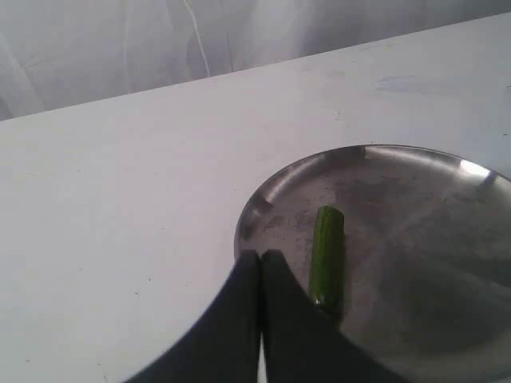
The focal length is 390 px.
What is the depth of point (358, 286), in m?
0.284
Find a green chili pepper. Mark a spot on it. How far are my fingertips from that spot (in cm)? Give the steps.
Where the fingertips would meet: pixel (259, 278), depth ~ 12.0 cm
Green chili pepper: pixel (327, 255), depth ~ 29.0 cm
Forward = object depth - fingertip depth = 29.0 - 12.0 = 17.0 cm
Right of the fingertips ~ 5.2 cm
Down from the fingertips ~ 2.8 cm
Distance = sqrt(forward**2 + right**2 + down**2) = sqrt(17.0**2 + 5.2**2 + 2.8**2) = 18.0 cm
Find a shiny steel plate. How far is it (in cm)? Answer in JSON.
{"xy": [415, 200], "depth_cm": 35.0}
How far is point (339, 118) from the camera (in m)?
0.495
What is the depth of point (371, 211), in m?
0.346
